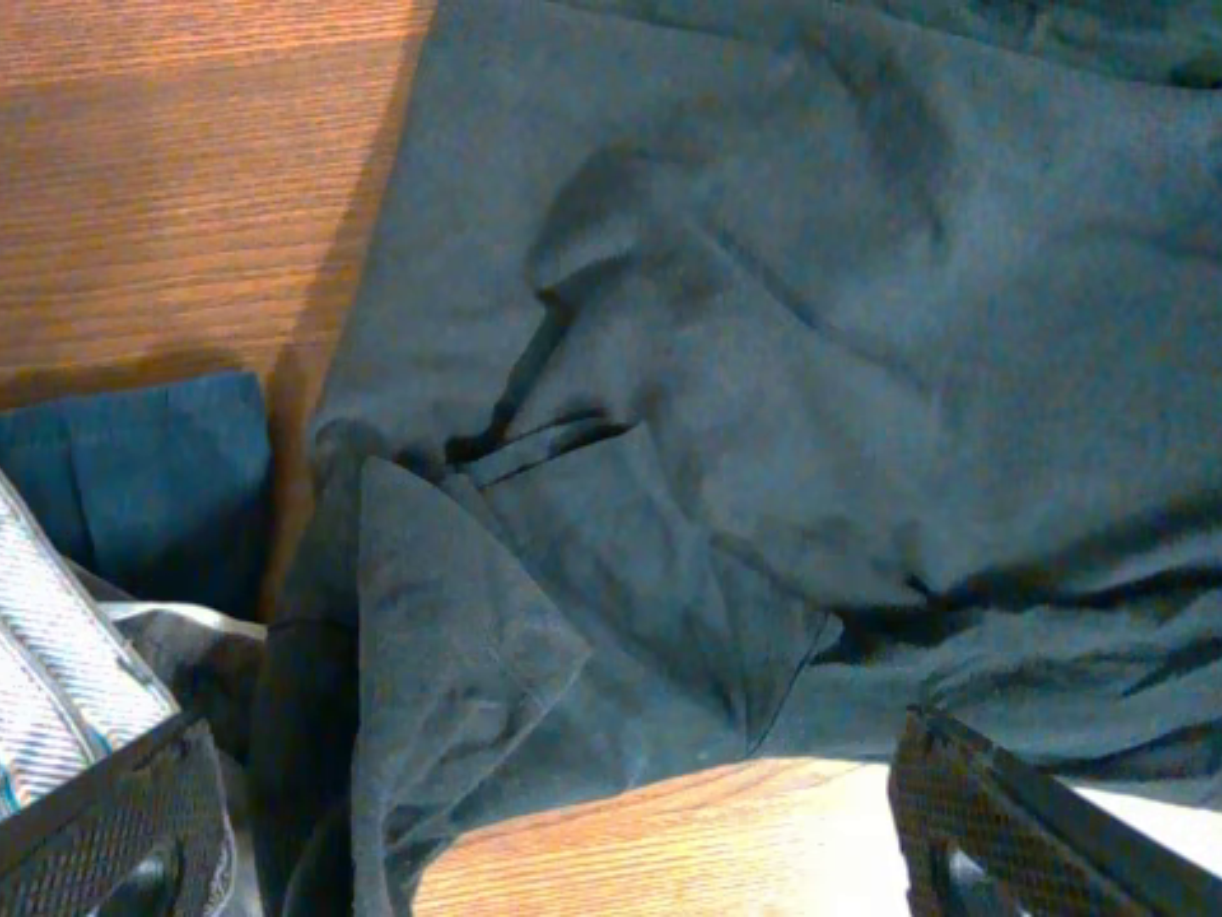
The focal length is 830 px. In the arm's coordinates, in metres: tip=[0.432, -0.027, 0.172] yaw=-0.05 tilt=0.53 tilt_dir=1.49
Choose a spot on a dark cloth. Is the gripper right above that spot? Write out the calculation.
Dark cloth: pixel (846, 419)
Where the gripper would land: (549, 610)
Error right in the picture ≈ 0.100 m
Error up in the picture ≈ 0.063 m
Picture right, in the arm's axes = (cos(yaw), sin(yaw)) = (cos(-0.05), sin(-0.05)) = (0.999, -0.050)
Picture up, in the arm's axes = (-sin(yaw), cos(yaw)) = (0.050, 0.999)
Move = error right × picture right + error up × picture up = 0.100 × (0.999, -0.050) + 0.063 × (0.050, 0.999) = (0.103, 0.058) m
Goal = tip + move = (0.432, -0.027) + (0.103, 0.058) = (0.535, 0.031) m
Length of the move = √(0.103² + 0.058²) = 0.118 m
Lined up (within 0.02 m)? 0.118 ≥ 0.02, so no
